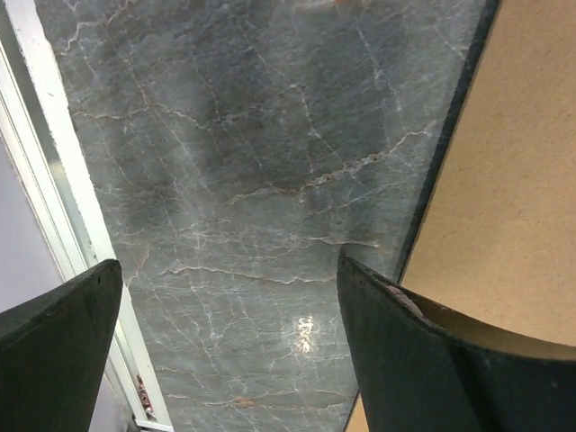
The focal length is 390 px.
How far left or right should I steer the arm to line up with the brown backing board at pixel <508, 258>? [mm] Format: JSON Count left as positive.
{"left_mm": -97}
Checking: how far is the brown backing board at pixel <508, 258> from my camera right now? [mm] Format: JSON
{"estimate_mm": 133}
